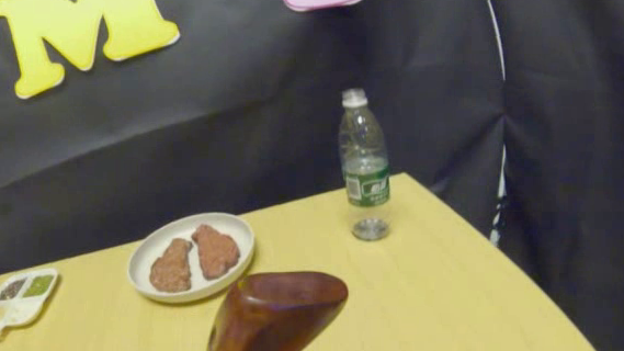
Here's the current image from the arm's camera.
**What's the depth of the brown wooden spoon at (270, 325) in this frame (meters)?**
0.074 meters

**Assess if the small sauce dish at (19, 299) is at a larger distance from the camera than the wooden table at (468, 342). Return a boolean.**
true

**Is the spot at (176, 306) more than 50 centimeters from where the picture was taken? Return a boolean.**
false

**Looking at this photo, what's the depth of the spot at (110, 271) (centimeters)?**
49.5 centimeters

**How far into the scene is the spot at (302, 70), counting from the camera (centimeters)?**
68.4 centimeters

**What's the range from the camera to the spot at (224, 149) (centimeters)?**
67.7 centimeters

